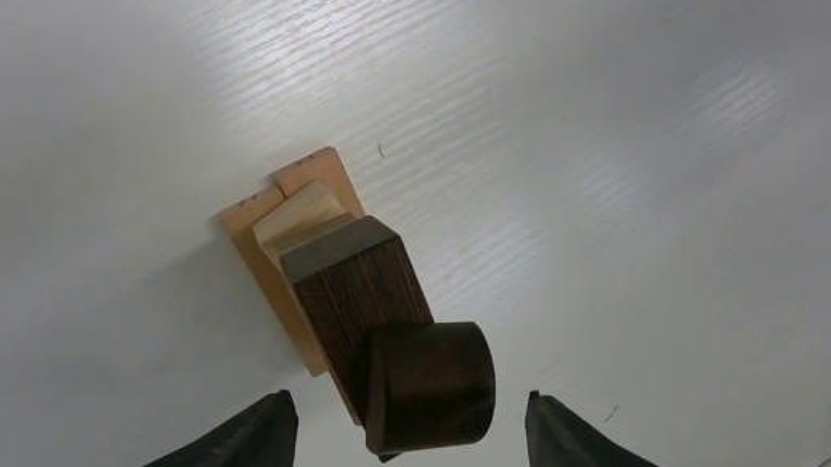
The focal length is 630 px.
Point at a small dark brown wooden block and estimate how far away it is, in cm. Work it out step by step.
Pixel: (353, 281)
Endpoints: (319, 340), (421, 291)
Size in the image = √((421 − 319)² + (340 − 291)²) = 113 px
True size ≈ 2.9 cm
Depth = focal length × true size / size in the image = 630 × 2.9 / 113 = 16.2 cm
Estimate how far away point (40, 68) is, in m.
0.204
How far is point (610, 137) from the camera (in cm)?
28.3
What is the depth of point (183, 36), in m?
0.214
